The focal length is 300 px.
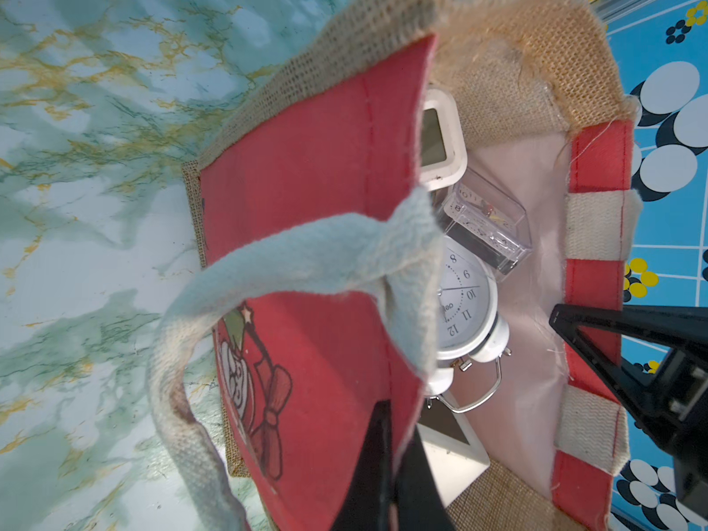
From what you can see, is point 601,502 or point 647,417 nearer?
point 647,417

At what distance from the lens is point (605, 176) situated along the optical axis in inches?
6.44

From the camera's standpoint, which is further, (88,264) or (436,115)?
(88,264)

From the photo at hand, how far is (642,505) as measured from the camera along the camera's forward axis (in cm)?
59.5

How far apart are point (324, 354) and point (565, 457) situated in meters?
0.23

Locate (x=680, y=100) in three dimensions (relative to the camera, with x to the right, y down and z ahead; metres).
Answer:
(0.562, -0.265, 0.439)

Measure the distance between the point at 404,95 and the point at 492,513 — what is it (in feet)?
0.97

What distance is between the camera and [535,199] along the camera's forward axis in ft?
0.65

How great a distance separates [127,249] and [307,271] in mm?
240

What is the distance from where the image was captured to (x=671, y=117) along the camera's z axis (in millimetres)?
453

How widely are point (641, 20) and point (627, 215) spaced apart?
2.019 feet

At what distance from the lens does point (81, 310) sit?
0.806ft

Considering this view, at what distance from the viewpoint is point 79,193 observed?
23.8 centimetres

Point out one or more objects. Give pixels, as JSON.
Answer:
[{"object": "white handle", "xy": [205, 331]}]

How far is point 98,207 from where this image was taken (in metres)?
0.24

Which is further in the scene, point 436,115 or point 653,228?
point 653,228

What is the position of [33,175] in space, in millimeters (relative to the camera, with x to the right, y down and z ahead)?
(-218, -58, 226)

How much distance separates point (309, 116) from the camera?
8.9 cm
